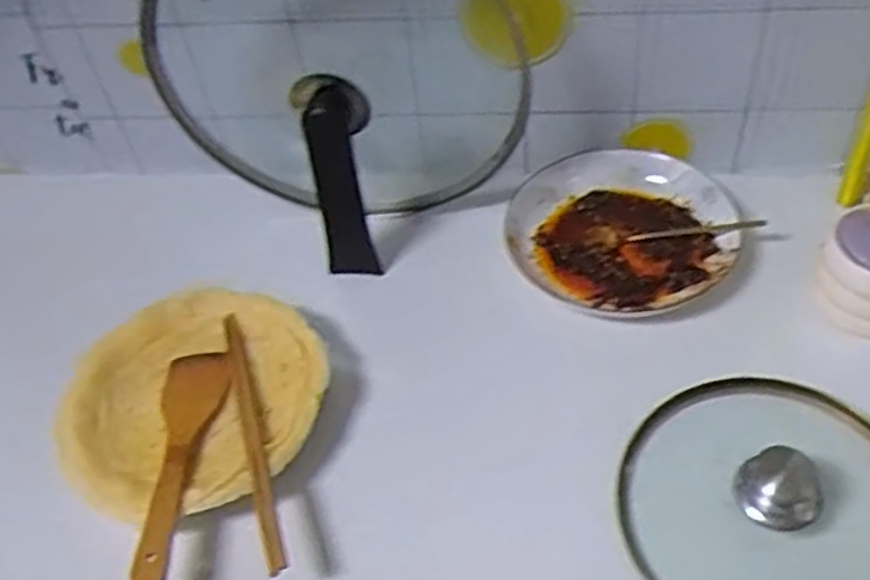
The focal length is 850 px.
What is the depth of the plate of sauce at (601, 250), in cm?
74.0
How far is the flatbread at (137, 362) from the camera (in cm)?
63.6
